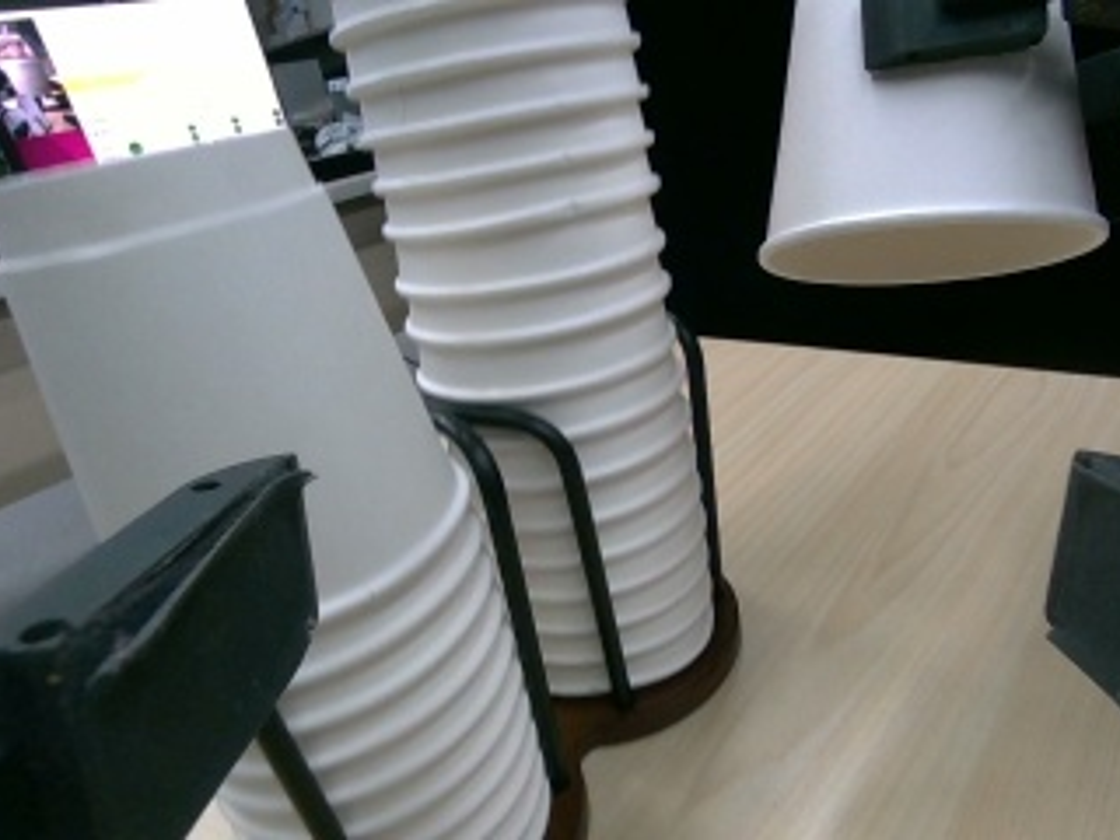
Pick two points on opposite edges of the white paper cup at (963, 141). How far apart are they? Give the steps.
Real span ≈ 7.0 cm
Edge pixels: (782, 141), (1079, 141)
Span in pixels = 1079 - 782 = 297 px
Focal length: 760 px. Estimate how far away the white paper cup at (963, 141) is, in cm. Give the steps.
Depth = focal length * real span / span in pixels = 760 * 7.0 / 297 = 17.9 cm
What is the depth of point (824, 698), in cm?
26.9
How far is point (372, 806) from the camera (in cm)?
17.6
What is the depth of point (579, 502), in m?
0.226
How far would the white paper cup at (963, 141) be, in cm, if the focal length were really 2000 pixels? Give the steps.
Depth = focal length * real span / span in pixels = 2000 * 7.0 / 297 = 47.1 cm
